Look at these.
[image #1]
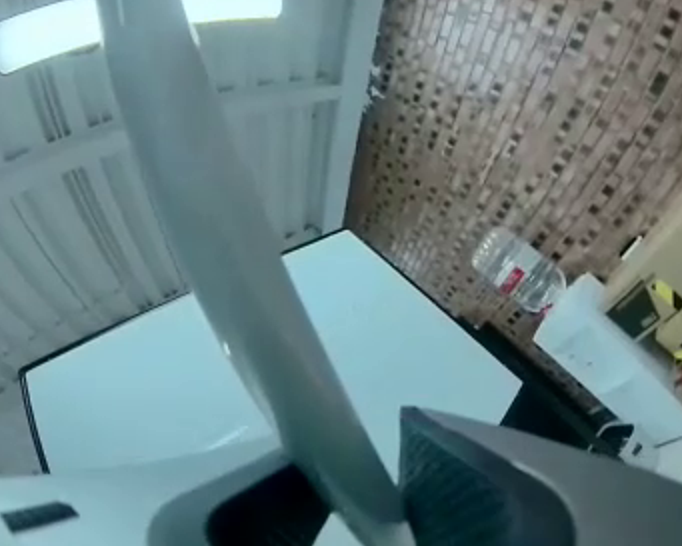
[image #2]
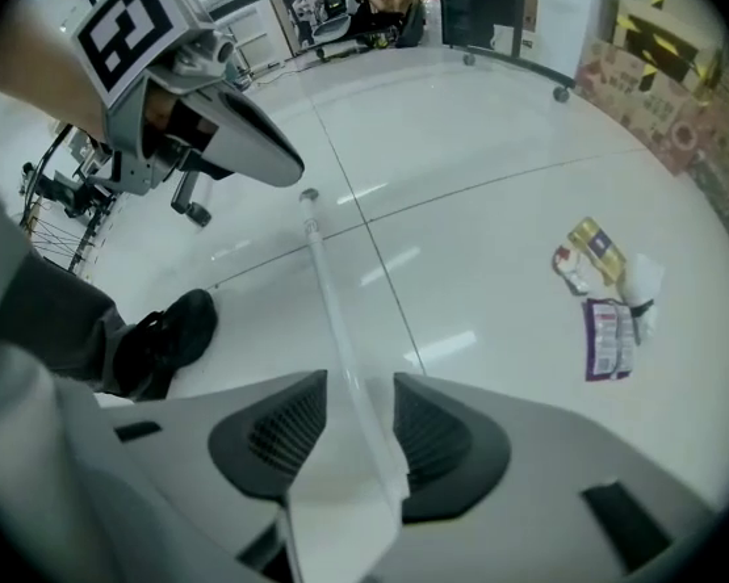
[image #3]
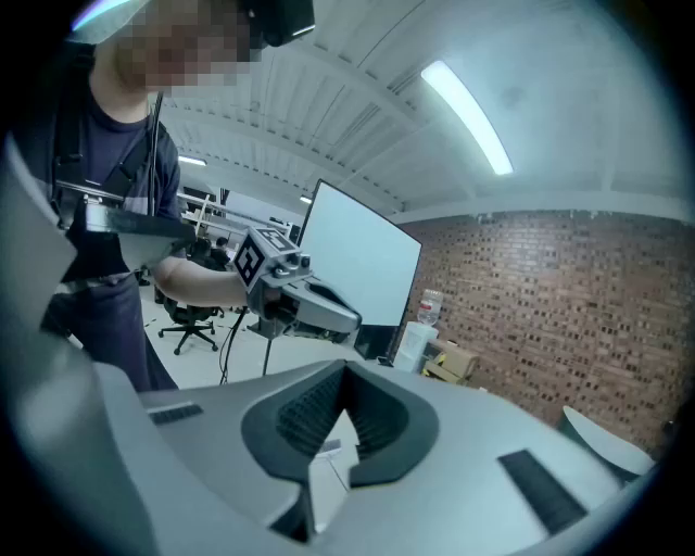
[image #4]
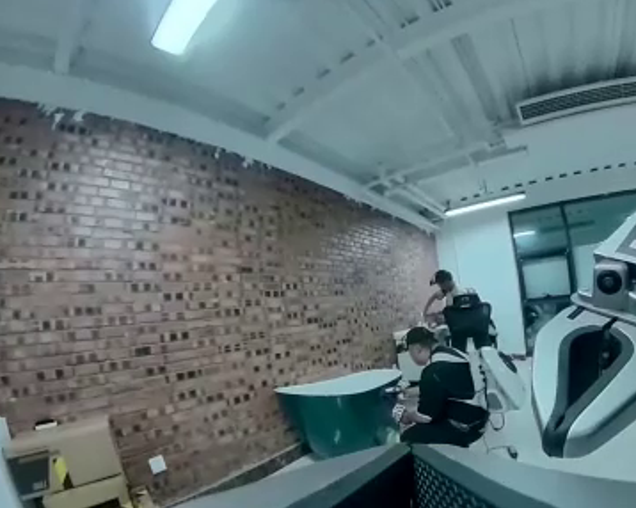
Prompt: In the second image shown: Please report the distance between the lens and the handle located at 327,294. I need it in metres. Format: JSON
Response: {"value_m": 0.25}

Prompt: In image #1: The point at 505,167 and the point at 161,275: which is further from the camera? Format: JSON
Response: {"value": "point at 161,275"}

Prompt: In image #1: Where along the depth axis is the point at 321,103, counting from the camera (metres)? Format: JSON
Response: {"value_m": 2.12}

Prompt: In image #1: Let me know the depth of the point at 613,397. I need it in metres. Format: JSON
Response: {"value_m": 0.98}

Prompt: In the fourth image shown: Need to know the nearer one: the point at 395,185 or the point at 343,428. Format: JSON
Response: {"value": "point at 343,428"}

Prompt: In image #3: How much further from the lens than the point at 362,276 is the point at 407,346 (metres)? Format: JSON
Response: {"value_m": 0.64}

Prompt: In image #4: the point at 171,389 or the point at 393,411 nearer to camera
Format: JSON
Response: {"value": "point at 171,389"}

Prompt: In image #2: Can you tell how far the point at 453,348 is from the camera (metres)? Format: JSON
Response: {"value_m": 0.20}

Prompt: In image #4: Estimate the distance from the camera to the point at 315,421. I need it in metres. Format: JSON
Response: {"value_m": 1.65}

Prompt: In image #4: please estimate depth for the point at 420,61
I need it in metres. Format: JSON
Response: {"value_m": 1.77}

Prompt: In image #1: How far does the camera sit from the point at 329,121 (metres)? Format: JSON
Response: {"value_m": 2.19}

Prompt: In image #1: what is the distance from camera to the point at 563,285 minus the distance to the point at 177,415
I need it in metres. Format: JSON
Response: {"value_m": 0.50}

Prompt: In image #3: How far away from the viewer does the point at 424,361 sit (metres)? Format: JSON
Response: {"value_m": 1.73}

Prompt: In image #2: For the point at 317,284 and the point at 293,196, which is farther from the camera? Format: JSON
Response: {"value": "point at 293,196"}

